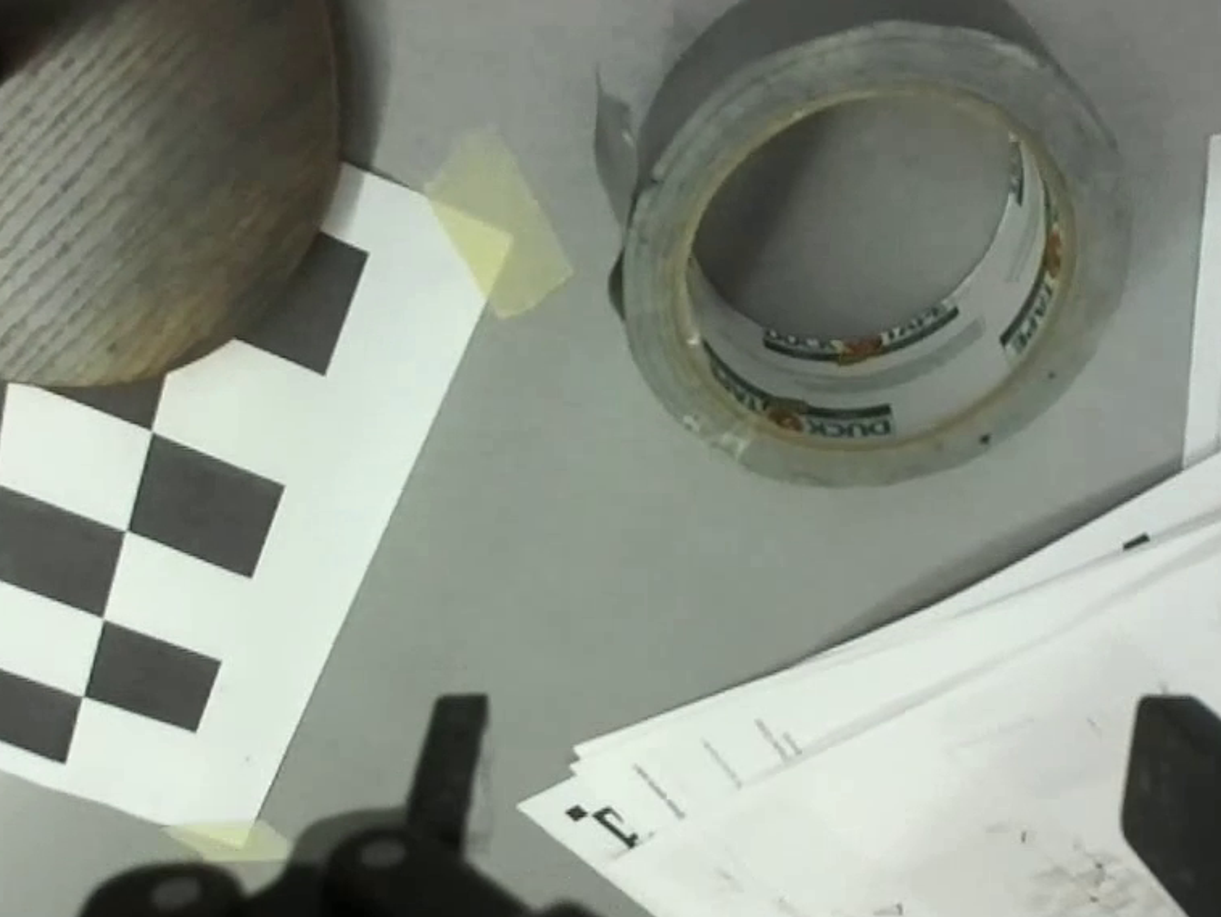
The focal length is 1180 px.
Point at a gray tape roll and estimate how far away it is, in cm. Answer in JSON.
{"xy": [796, 400], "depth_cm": 28.0}
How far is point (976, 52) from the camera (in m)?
0.210
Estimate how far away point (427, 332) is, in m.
0.311
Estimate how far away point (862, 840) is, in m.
0.421
